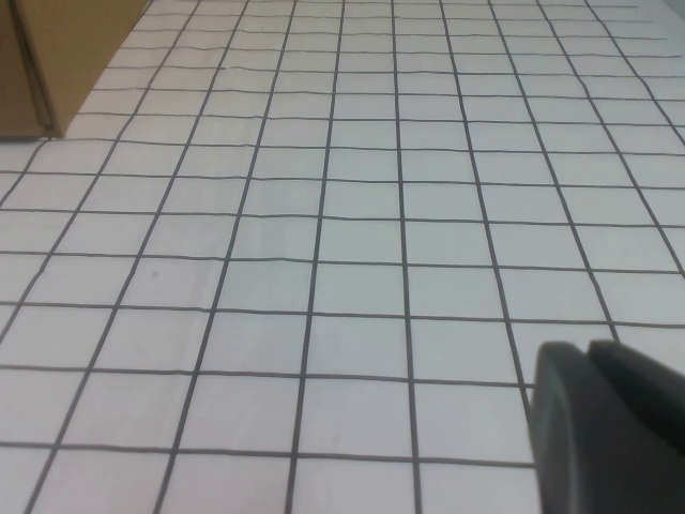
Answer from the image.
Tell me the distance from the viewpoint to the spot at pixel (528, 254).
34.6 centimeters
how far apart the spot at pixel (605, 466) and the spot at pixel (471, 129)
39.8 centimeters
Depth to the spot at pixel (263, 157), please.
42.0 centimeters
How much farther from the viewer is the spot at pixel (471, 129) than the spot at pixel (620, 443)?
36.9 centimeters
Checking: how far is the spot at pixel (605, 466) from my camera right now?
7.1 centimeters
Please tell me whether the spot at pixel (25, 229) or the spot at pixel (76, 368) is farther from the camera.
the spot at pixel (25, 229)
